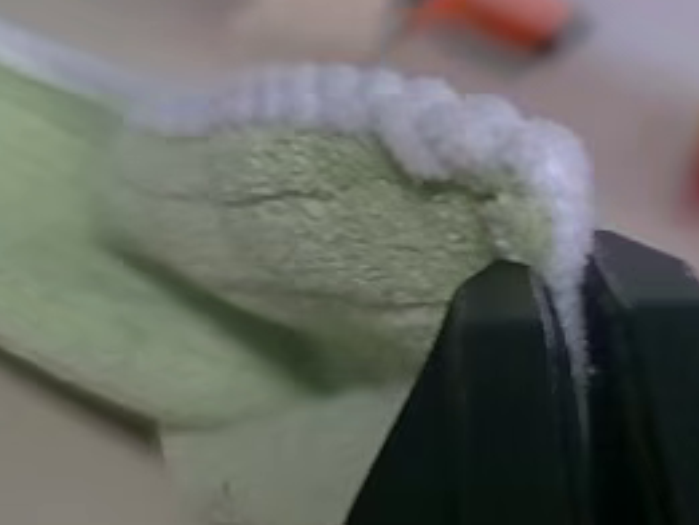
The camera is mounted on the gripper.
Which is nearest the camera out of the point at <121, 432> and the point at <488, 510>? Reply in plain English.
The point at <488, 510> is in front.

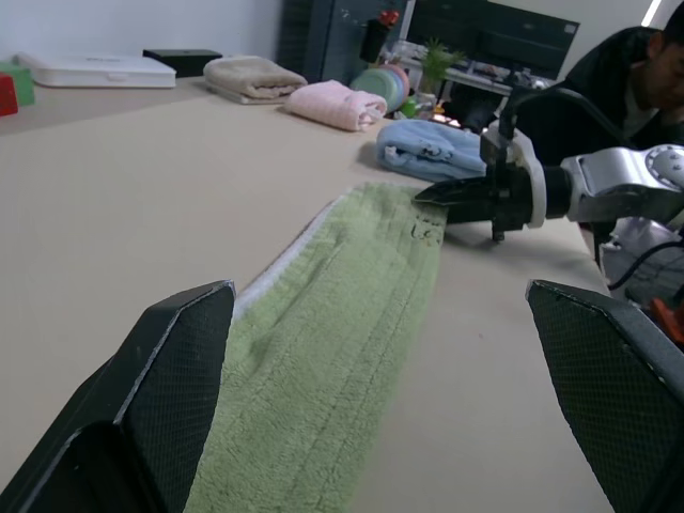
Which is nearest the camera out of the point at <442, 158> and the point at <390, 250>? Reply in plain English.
The point at <390, 250> is in front.

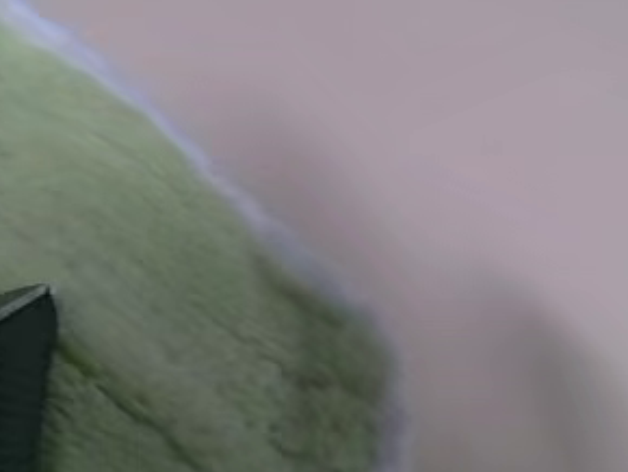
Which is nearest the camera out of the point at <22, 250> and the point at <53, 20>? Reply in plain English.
The point at <22, 250> is in front.

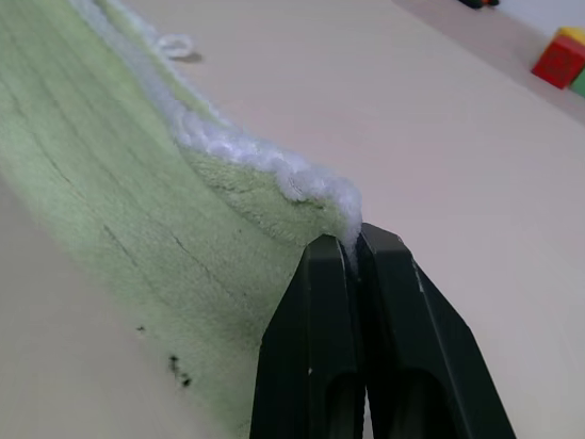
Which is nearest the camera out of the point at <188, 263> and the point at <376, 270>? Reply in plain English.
The point at <376, 270> is in front.

